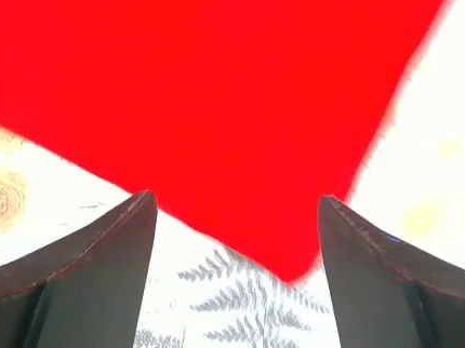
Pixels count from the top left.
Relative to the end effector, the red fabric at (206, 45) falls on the left.
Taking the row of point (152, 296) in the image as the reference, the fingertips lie above it.
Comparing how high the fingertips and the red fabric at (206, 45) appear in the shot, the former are lower.
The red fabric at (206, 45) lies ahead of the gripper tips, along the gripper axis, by 0.111 metres.
